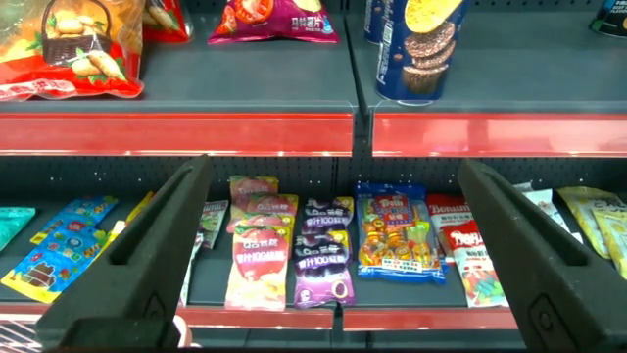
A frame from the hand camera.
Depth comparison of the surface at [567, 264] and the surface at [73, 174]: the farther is the surface at [73, 174].
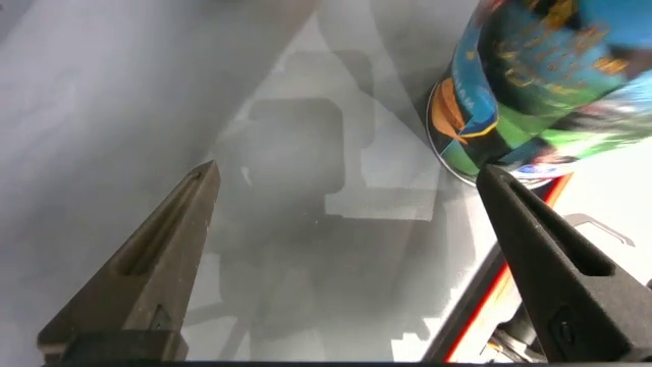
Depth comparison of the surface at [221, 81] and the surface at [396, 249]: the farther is the surface at [221, 81].
